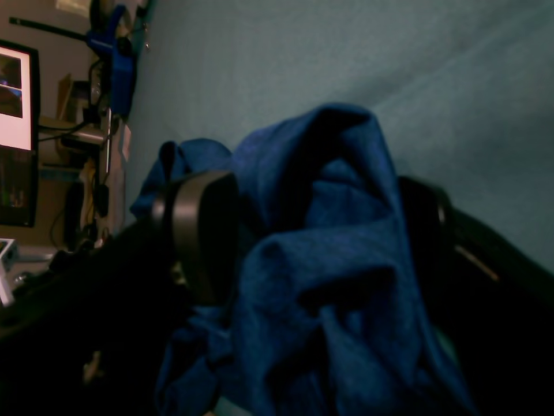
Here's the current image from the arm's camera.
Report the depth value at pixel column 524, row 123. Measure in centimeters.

10 cm

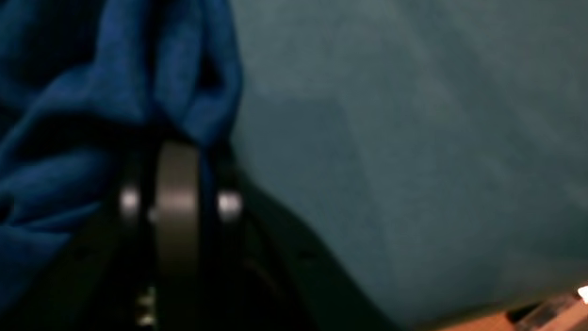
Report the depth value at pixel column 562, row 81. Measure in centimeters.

13 cm

